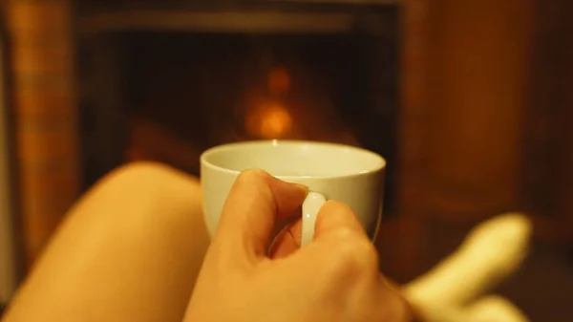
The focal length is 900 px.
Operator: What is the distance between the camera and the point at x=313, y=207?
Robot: about 40.3 cm
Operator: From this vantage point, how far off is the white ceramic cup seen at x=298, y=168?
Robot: about 50.7 cm
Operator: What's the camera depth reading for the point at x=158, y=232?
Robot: about 52.9 cm
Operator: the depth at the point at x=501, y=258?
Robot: about 72.9 cm
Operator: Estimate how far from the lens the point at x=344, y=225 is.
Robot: about 37.9 cm
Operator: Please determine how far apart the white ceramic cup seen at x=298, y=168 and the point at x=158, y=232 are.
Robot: about 9.3 cm
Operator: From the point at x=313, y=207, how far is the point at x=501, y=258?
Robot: about 36.8 cm
